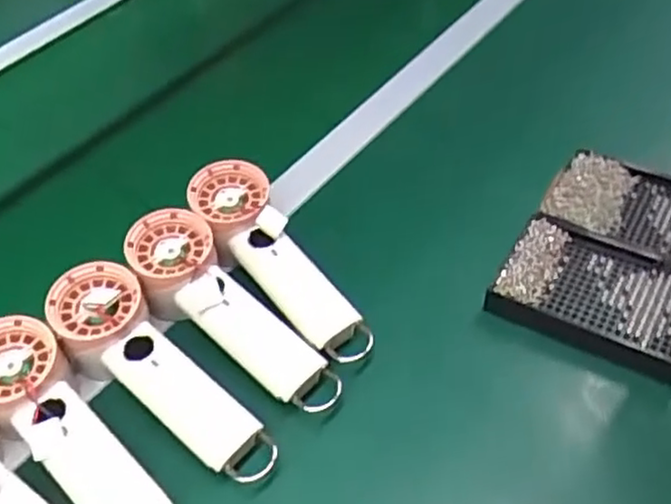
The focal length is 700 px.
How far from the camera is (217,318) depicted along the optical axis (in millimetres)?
489

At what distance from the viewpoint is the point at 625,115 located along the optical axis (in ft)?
2.839

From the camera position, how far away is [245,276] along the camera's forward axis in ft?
1.716

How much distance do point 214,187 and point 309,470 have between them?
232 millimetres

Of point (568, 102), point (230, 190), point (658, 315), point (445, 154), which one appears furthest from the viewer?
point (568, 102)

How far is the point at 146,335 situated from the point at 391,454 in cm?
18.5

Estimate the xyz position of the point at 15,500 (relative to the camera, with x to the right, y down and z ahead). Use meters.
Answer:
(-0.189, 0.147, 0.414)

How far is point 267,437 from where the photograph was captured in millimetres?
452

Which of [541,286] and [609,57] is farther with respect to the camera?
[609,57]

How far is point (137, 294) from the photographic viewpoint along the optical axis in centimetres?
48.6

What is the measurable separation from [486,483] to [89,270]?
30.8 centimetres

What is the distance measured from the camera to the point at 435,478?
0.466m

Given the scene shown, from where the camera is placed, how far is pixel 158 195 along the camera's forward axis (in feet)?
3.329

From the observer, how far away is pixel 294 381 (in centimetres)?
46.8

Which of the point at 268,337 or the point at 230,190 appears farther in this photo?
the point at 230,190

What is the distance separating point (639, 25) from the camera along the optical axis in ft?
2.834

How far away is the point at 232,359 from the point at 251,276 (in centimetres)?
6.8

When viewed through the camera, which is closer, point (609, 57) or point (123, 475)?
point (123, 475)

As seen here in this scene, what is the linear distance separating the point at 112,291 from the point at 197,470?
14.1cm

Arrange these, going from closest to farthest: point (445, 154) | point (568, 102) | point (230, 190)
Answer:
point (230, 190) → point (445, 154) → point (568, 102)

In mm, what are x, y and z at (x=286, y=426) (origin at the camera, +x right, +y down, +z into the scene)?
(-32, 114, 459)

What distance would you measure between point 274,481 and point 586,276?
0.265m

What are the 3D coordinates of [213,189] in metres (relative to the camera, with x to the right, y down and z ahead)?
(-0.097, -0.049, 0.554)
